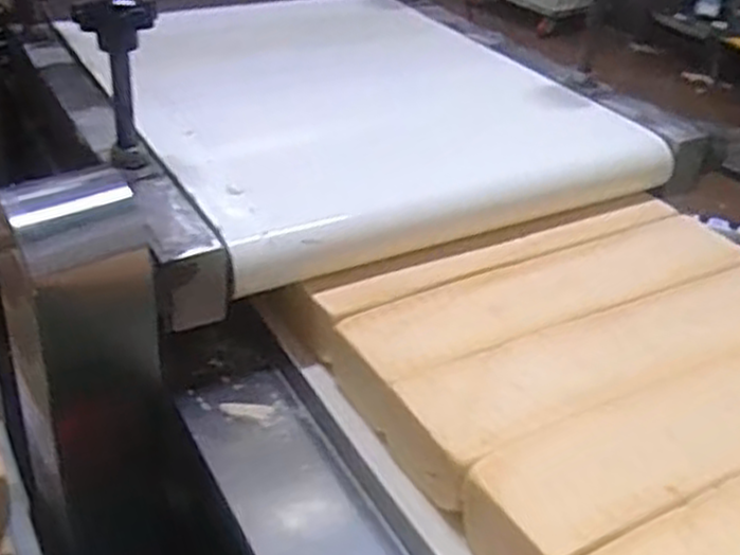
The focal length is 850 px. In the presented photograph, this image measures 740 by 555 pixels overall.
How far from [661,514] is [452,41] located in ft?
2.344

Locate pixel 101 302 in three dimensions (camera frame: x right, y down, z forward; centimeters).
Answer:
(-20.8, 1.9, 64.6)

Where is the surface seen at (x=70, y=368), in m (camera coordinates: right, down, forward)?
(-0.247, 0.075, 0.693)

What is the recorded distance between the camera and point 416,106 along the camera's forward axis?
117.0 cm

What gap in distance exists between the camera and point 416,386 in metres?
0.547

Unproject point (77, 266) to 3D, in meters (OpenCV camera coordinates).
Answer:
(-0.187, -0.007, 0.534)

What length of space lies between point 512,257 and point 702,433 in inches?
8.39

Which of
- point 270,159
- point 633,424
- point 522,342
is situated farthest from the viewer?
point 270,159

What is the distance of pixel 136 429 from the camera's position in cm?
77.1

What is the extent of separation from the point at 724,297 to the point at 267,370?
0.353 meters

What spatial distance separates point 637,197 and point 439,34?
1.236 feet

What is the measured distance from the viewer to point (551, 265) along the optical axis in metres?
0.684

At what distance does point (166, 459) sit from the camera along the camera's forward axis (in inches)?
31.61

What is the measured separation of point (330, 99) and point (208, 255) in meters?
0.582

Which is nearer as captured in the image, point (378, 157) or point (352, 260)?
point (352, 260)

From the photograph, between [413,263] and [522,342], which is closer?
[522,342]

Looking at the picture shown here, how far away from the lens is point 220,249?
1.873 ft

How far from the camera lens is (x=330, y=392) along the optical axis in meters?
0.643

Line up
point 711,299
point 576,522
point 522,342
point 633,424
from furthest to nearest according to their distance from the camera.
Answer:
point 711,299 → point 522,342 → point 633,424 → point 576,522

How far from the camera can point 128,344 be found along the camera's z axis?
0.691 m

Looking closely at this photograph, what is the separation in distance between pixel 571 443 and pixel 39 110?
68.1 centimetres

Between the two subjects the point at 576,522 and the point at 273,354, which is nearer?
the point at 576,522

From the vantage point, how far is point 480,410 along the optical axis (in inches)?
20.96
